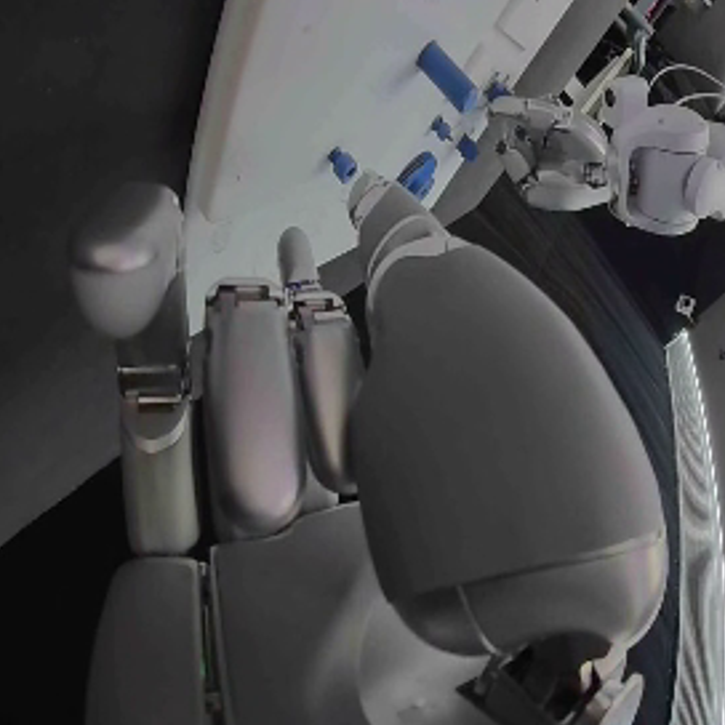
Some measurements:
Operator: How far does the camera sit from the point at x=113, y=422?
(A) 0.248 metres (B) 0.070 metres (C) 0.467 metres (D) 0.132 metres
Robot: A
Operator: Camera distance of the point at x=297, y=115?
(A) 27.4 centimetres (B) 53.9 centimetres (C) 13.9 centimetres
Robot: C
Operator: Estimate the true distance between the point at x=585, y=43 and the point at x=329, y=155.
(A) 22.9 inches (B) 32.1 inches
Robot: A
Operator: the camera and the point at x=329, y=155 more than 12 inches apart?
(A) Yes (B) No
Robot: B
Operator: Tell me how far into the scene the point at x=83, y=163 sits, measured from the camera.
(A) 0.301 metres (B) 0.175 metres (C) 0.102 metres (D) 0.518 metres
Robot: C
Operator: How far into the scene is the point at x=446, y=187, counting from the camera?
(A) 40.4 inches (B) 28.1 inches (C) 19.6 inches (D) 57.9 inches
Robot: C
